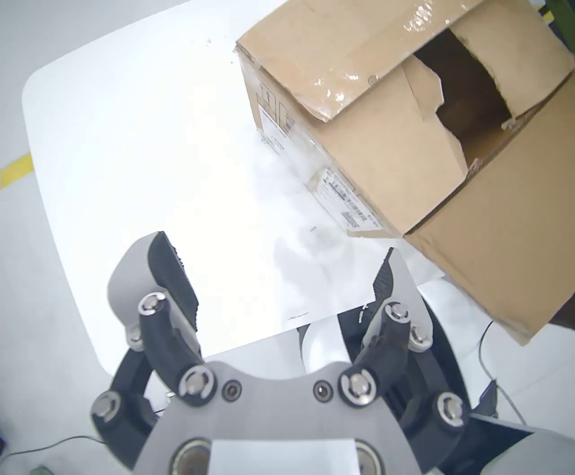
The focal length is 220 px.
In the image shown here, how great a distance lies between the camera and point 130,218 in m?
0.35

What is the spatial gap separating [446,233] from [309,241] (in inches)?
8.04

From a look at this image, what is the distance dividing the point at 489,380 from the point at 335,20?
103.4cm

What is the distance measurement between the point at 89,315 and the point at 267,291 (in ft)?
1.03

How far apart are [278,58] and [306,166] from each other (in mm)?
116

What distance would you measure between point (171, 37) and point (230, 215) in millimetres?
321

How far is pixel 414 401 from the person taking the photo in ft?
0.23

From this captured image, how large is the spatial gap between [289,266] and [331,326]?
40.2 cm

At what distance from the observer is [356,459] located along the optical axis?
4.4cm

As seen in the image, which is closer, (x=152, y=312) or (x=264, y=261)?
(x=152, y=312)

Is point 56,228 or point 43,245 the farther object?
point 43,245

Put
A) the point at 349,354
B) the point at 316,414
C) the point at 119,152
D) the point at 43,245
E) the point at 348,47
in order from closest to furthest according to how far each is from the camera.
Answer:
1. the point at 316,414
2. the point at 348,47
3. the point at 119,152
4. the point at 349,354
5. the point at 43,245

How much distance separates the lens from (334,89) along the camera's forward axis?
18.7cm

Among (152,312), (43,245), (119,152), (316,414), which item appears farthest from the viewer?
(43,245)

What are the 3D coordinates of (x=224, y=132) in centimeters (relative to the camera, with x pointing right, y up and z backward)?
(-9.1, 17.5, -34.8)

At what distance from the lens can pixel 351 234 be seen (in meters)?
0.34

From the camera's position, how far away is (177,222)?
13.90 inches

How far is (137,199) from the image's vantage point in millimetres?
351

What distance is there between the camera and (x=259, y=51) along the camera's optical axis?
18.3 cm

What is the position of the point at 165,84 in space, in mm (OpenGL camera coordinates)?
(-191, 260, -344)

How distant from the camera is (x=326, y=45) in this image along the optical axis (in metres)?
0.19

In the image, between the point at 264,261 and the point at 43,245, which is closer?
the point at 264,261

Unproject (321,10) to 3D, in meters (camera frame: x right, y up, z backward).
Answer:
(0.039, 0.214, -0.185)
